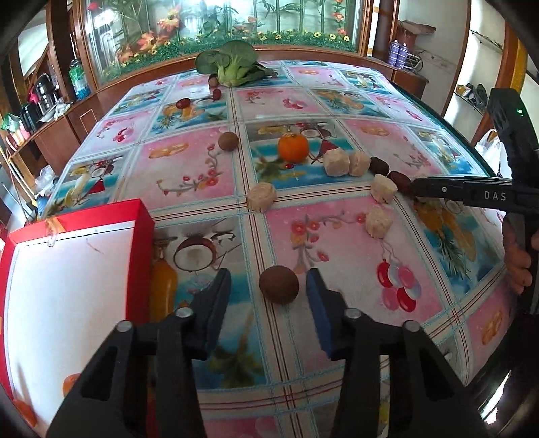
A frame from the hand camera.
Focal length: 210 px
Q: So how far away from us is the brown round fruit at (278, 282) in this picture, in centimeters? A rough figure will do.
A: 12 cm
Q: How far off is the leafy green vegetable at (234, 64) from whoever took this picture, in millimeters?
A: 317 mm
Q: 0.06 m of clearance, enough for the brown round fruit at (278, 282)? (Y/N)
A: Y
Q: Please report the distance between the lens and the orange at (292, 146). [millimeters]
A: 191 mm
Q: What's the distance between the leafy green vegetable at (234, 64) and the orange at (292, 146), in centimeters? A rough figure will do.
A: 28 cm
